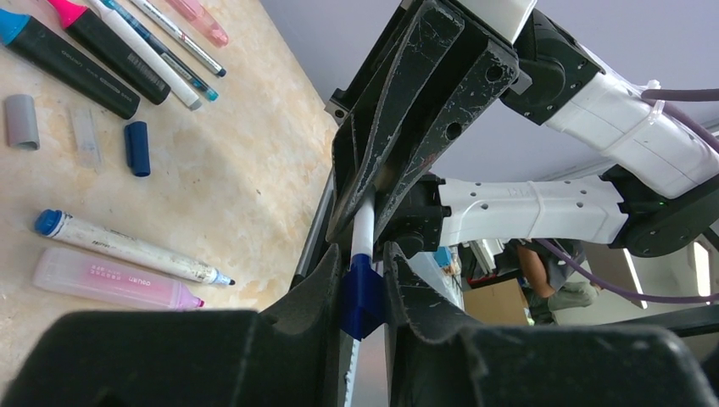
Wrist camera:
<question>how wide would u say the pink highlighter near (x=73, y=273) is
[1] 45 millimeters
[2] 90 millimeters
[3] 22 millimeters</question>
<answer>3</answer>
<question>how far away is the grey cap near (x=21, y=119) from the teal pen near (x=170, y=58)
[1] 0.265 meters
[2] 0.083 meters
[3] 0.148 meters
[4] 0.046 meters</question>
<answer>3</answer>
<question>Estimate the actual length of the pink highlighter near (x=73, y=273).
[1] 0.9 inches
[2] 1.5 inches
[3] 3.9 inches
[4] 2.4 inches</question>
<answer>3</answer>
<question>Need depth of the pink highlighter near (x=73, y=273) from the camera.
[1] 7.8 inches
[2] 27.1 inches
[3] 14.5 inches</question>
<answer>1</answer>
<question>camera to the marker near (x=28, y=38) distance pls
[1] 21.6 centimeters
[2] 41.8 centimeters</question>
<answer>1</answer>
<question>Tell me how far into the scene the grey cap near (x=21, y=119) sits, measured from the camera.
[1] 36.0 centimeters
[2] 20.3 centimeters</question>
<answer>2</answer>
